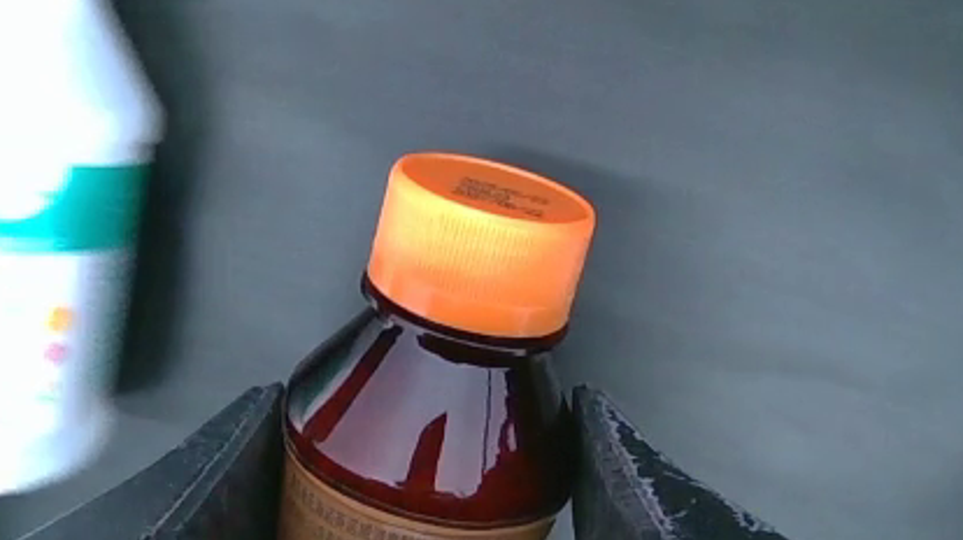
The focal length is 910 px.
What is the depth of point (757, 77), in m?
0.162
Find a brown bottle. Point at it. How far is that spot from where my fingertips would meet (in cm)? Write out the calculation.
Where the fingertips would meet: pixel (427, 404), depth ≈ 14.8 cm
Brown bottle: pixel (429, 422), depth ≈ 11.8 cm
Ahead = object depth - fingertip depth = 11.8 - 14.8 = -3.0 cm
Right of the fingertips ≈ 0.2 cm
Down from the fingertips ≈ -0.3 cm
Distance = sqrt(ahead^2 + right^2 + down^2) = sqrt((-3.0)^2 + 0.2^2 + (-0.3)^2) = 3.0 cm
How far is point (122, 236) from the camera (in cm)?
15.0
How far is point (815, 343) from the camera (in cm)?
16.9
